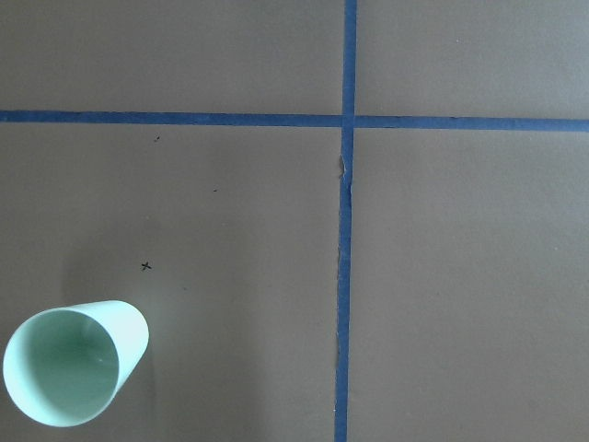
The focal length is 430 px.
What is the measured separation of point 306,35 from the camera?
35.4cm

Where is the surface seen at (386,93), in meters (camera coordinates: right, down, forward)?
(0.075, -0.105, 0.354)

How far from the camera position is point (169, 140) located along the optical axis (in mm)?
355

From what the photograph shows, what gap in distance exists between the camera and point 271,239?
0.355 m

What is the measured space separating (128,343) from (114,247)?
0.093 metres

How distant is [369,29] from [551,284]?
0.855 feet

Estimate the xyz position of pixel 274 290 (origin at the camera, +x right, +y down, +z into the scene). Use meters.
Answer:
(-0.018, 0.059, 0.355)

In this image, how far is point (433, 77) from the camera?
35.4 cm

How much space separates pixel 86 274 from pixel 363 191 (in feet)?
0.792

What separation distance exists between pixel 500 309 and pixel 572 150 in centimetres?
14.6

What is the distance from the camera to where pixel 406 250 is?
1.163 ft

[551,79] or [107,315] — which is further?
[551,79]

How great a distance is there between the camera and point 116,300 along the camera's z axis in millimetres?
354

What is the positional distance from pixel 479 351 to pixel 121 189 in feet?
1.072

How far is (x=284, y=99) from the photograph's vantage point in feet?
1.163

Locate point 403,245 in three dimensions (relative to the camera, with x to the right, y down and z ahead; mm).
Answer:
(90, 21, 354)

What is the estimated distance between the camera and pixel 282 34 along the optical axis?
13.95 inches

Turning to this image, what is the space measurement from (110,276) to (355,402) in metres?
0.229

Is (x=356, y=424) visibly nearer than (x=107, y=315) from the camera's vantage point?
No

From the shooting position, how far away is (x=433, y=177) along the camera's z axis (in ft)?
1.163
